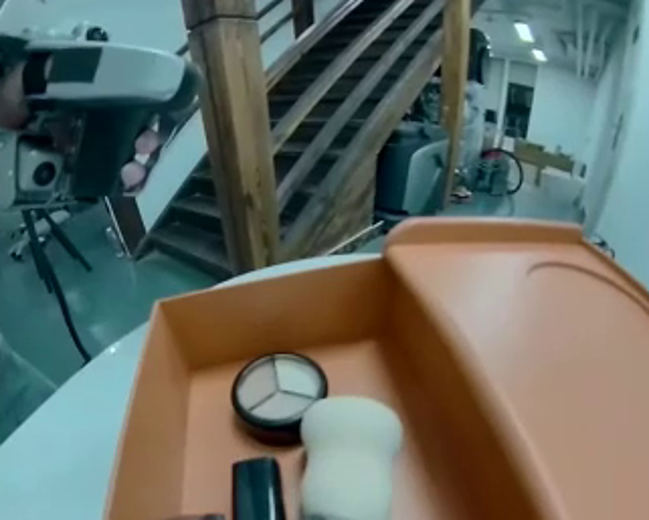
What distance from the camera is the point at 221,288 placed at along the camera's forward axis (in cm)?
15.4

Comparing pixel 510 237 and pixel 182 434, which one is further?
pixel 510 237

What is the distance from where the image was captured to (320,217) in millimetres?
1634

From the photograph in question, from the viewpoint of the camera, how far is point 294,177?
130.9 cm

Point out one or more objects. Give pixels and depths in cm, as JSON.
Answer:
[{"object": "round compact", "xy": [282, 385], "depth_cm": 14.0}, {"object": "pale sponge", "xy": [350, 448], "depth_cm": 9.0}]

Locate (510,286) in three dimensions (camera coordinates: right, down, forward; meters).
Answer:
(0.086, 0.008, 0.137)

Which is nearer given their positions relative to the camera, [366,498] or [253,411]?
[366,498]

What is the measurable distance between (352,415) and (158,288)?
1.916 meters

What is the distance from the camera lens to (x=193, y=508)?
0.307 feet

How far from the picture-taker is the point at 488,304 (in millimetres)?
123

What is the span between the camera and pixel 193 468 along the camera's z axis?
0.112 metres

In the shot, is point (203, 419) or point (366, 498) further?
point (203, 419)

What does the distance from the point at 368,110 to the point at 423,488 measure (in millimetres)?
1984

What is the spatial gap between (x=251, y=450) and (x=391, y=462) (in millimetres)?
68

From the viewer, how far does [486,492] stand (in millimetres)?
79

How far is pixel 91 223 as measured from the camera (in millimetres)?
2793

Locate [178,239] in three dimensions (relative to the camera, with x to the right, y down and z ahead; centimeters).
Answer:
(-95.2, -17.5, 193.9)

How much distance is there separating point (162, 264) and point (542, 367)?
221.6cm
